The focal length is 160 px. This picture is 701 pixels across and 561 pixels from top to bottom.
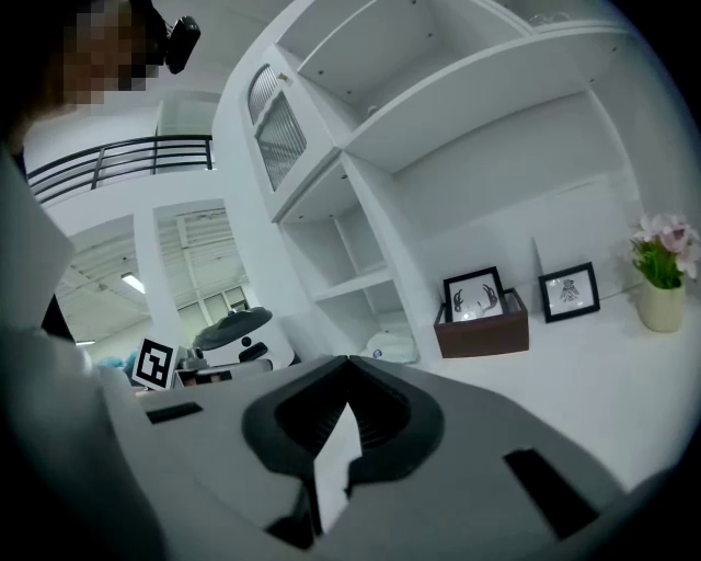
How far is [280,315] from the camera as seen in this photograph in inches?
50.00

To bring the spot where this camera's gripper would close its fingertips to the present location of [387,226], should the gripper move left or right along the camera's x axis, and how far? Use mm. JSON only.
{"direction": "right", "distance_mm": 73}

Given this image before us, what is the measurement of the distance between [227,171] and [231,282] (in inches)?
185.15

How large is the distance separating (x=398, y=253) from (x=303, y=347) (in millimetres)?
1156

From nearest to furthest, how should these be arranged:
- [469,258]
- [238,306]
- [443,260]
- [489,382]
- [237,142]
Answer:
1. [489,382]
2. [469,258]
3. [443,260]
4. [237,142]
5. [238,306]

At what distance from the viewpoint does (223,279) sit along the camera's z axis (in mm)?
4708

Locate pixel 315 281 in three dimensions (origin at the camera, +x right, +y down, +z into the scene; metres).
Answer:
(-0.105, 0.010, 0.482)

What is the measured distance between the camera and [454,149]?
33.2 cm

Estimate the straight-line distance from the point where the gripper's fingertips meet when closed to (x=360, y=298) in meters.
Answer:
0.50

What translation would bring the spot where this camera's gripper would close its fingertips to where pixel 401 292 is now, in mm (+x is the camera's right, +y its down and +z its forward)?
(96, -28, 182)

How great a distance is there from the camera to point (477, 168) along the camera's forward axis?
1.042ft

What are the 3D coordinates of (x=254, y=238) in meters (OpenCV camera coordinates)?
(-0.760, -0.309, 1.172)

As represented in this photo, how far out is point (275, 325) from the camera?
3.140ft

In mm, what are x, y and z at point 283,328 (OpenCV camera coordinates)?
(-584, 430, 1321)

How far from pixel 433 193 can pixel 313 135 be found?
339mm

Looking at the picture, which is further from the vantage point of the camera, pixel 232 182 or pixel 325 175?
pixel 232 182

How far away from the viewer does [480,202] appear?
0.34 meters

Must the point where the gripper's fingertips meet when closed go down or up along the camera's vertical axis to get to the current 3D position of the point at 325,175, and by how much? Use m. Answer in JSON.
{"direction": "up", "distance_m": 0.264}

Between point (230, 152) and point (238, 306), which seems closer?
point (230, 152)

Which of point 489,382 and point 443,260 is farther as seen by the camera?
point 443,260

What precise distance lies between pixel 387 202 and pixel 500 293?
0.35m

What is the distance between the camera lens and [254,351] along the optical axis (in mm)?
777

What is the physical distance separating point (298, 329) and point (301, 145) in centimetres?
110.9

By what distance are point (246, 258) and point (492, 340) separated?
1.73 meters

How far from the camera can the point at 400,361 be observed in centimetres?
37.8

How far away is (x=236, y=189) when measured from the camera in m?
1.20

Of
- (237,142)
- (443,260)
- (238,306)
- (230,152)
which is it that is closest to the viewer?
(443,260)
